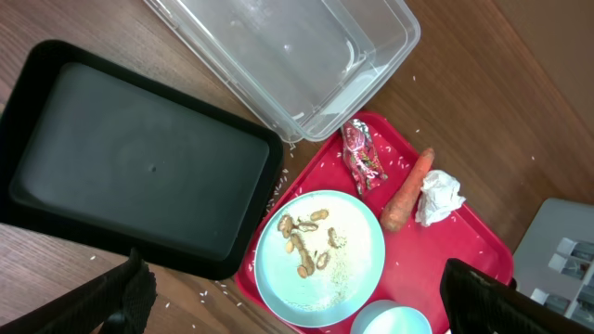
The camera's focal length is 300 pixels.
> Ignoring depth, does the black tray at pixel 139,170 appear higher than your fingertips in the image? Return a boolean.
True.
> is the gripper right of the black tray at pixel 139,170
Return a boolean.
true
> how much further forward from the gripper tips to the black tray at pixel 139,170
The black tray at pixel 139,170: 241mm.
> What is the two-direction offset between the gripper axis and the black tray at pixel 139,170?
The gripper should go 184mm to the left and 84mm down.
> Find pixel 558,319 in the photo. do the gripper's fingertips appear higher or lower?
In the photo, the gripper's fingertips appear higher than pixel 558,319.
